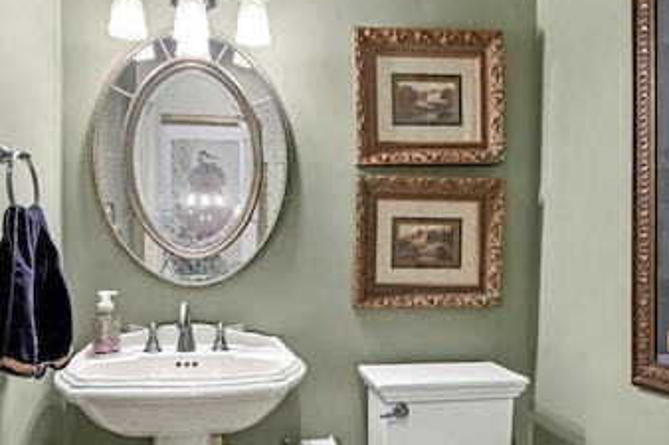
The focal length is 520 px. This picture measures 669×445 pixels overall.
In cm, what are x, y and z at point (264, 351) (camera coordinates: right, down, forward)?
(-24, 43, 167)

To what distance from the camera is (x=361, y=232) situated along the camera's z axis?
1.85 meters

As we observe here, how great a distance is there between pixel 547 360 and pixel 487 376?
0.31m

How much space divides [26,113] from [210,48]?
2.17 feet

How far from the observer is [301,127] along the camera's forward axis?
1.85 m

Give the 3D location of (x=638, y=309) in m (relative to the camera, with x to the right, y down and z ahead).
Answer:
(0.84, 0.25, 1.50)

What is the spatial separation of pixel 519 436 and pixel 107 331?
153 cm

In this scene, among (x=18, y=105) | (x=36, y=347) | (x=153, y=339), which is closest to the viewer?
(x=36, y=347)

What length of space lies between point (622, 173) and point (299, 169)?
1.00 metres

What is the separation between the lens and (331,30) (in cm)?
188

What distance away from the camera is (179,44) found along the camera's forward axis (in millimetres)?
1716

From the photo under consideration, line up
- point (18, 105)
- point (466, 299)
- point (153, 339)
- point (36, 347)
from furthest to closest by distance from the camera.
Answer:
point (466, 299)
point (153, 339)
point (18, 105)
point (36, 347)

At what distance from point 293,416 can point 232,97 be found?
1144mm

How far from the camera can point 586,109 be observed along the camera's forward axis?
1.75m

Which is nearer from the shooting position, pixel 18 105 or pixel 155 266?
pixel 18 105

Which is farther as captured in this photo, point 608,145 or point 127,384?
point 608,145

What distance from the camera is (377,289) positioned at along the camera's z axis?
1.86m

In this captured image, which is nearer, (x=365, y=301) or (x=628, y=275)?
(x=628, y=275)

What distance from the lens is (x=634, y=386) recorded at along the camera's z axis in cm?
152

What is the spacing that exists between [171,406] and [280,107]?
1059 mm

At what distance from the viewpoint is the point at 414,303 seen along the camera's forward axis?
188 centimetres

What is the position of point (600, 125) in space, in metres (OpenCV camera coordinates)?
(0.82, -0.29, 1.69)

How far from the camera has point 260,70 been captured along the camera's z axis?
5.95 feet
